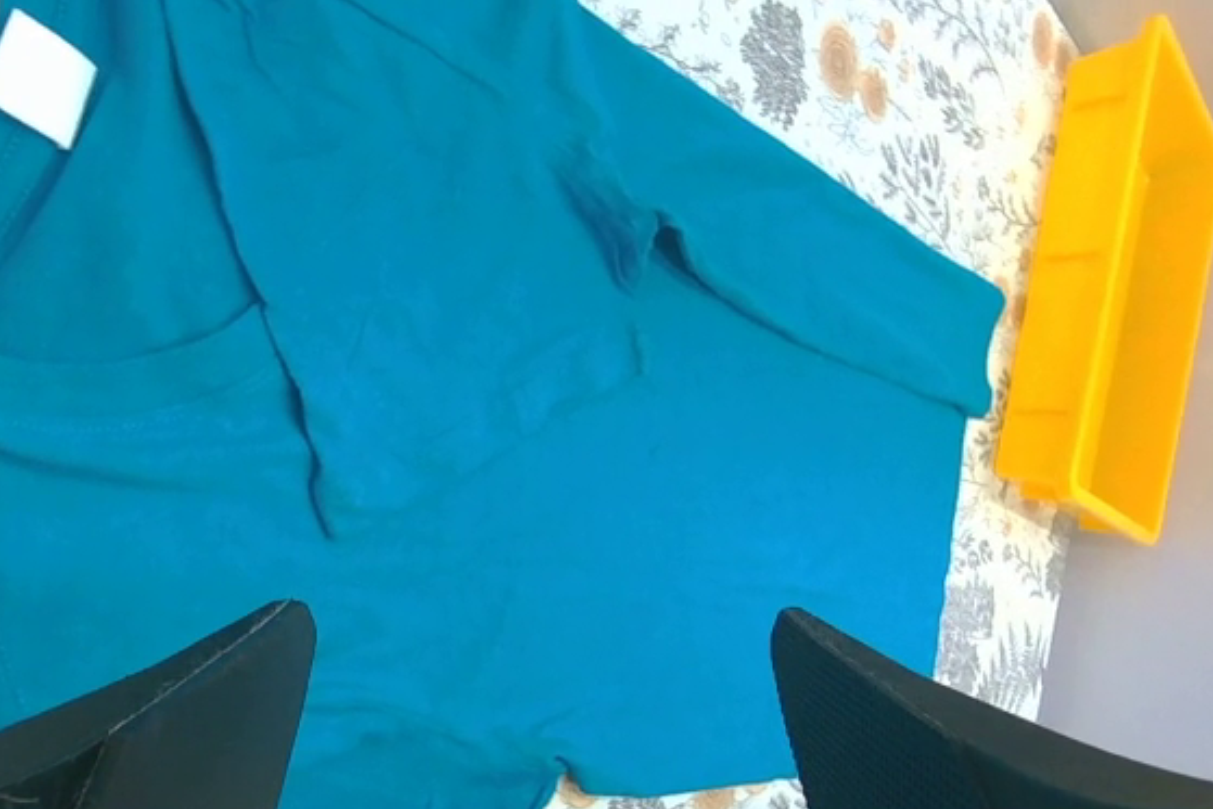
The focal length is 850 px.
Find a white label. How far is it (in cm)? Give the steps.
Location: (35, 79)
Endpoints: (15, 119), (64, 41)
Apparent span = √((64 − 15)² + (119 − 41)²) = 92 px
Real span ≈ 2.6 cm
Distance = focal length × real span / apparent span = 850 × 2.6 / 92 = 24.0 cm
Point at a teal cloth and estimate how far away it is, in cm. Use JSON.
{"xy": [409, 315], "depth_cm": 31.0}
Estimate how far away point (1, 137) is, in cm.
22.6
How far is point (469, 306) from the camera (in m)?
0.33
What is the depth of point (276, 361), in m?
0.28
